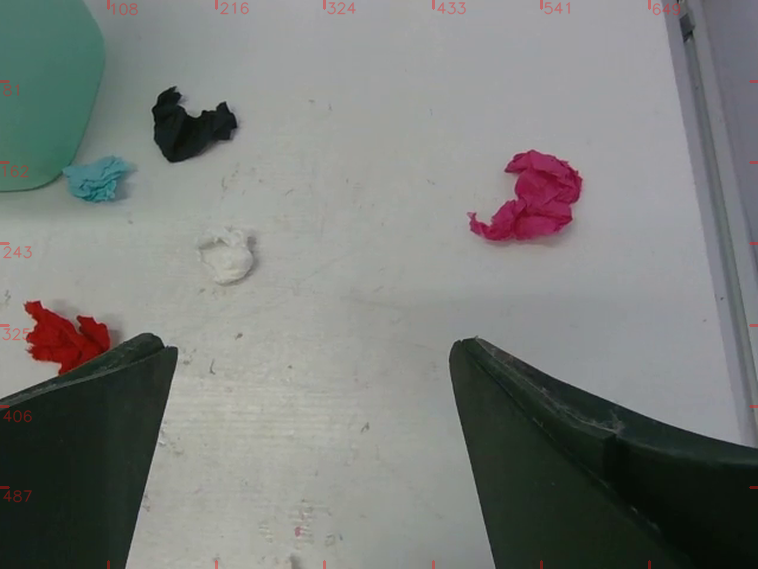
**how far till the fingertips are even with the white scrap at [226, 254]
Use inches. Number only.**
6.8

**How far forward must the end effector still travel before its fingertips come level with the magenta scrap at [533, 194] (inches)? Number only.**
7.5

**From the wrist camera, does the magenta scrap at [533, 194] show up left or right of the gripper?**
right

